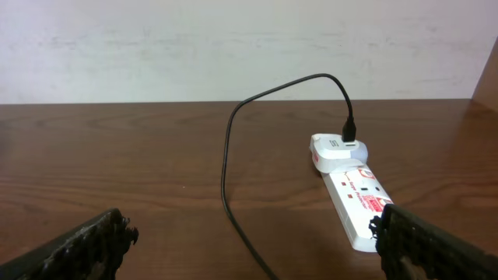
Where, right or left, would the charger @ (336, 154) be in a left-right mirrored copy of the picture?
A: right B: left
B
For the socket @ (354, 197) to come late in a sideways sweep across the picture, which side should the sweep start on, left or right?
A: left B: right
A
